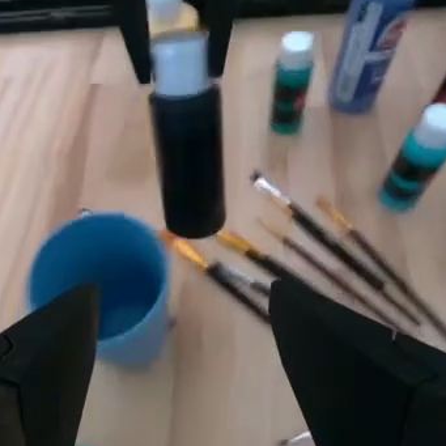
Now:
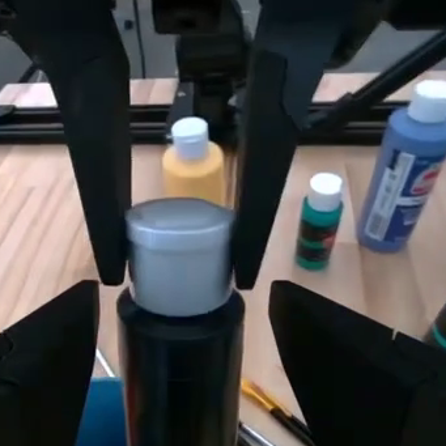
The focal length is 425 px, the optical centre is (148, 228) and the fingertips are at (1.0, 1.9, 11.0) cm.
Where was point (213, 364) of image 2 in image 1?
[206, 119]
